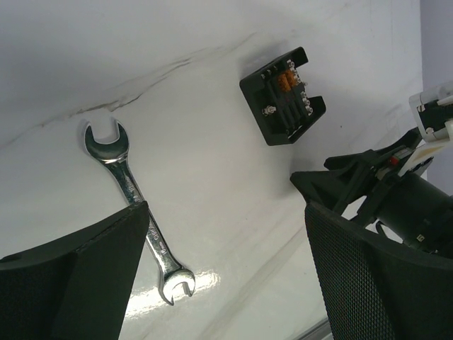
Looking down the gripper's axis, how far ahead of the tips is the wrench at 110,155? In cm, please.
6.6 cm

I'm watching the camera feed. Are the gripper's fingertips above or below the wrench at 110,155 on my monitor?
below

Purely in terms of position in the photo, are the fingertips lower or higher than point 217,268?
higher

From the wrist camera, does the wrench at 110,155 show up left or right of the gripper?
left

